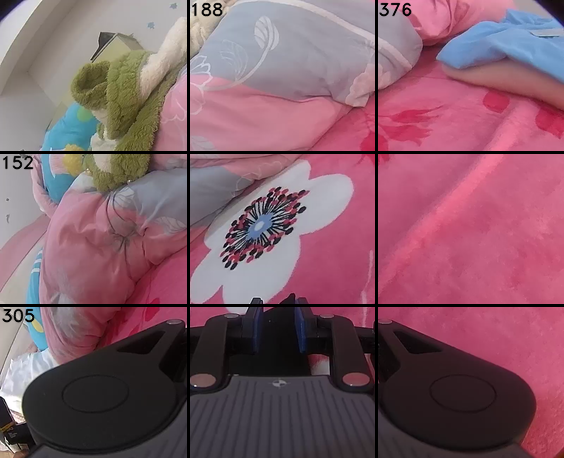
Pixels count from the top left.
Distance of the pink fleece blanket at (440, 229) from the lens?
15.4 cm.
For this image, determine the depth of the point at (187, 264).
39.0 cm.
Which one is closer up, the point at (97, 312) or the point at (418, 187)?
The point at (418, 187).
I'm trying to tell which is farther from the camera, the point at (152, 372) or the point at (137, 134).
The point at (137, 134).
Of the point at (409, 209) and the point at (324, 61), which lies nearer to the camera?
The point at (409, 209).
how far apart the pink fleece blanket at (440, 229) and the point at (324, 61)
27.5 cm.
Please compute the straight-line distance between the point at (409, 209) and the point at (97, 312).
51.0 cm.
